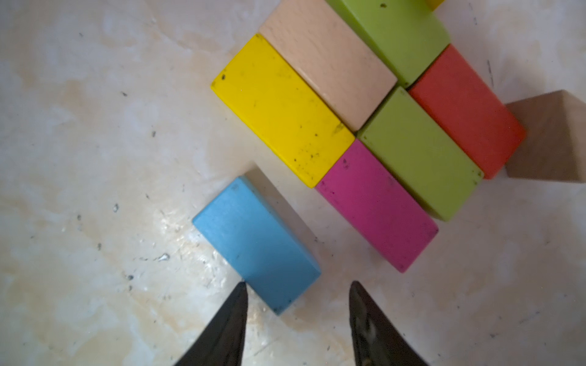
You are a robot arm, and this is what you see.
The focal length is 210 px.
Of the surface at (518, 224) and the surface at (261, 43), the one nearer the lens is the surface at (261, 43).
The depth of the surface at (163, 303) is ten centimetres.
The surface at (113, 209) appears at a camera distance of ten centimetres.
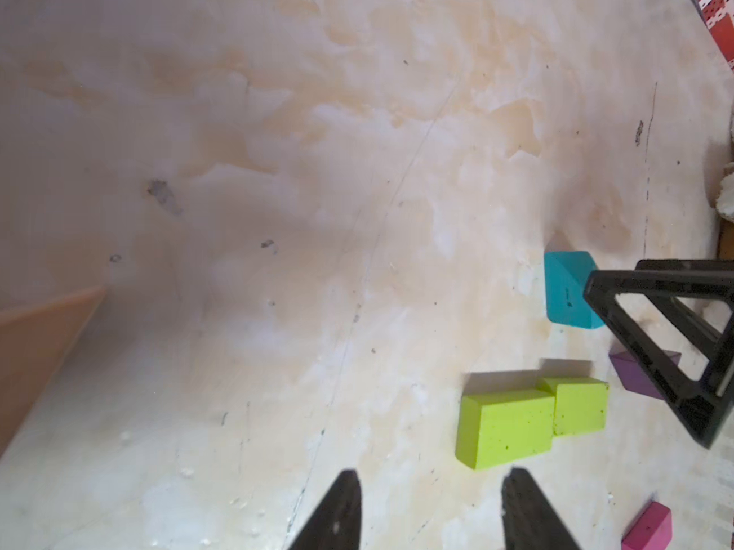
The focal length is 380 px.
Of the surface at (576, 76) and the surface at (169, 519), the one nearer the lens is the surface at (169, 519).
The depth of the surface at (69, 27) is eleven centimetres.
The surface at (493, 193) appears at a camera distance of nineteen centimetres.
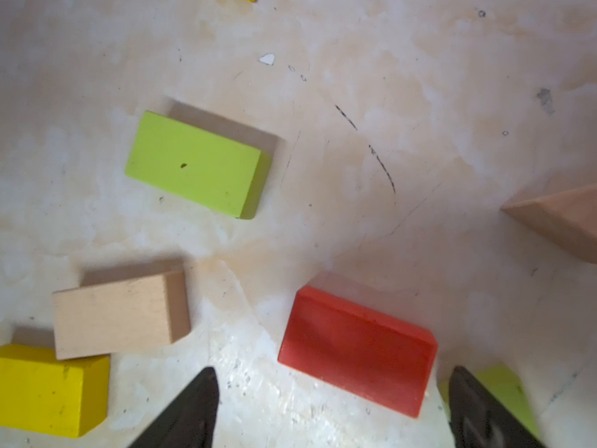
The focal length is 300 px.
Of the surface at (54, 387) and the surface at (507, 415), the one nearer the lens is the surface at (507, 415).
The depth of the surface at (189, 156) is fourteen centimetres.
The surface at (231, 61) appears at a camera distance of sixteen centimetres.
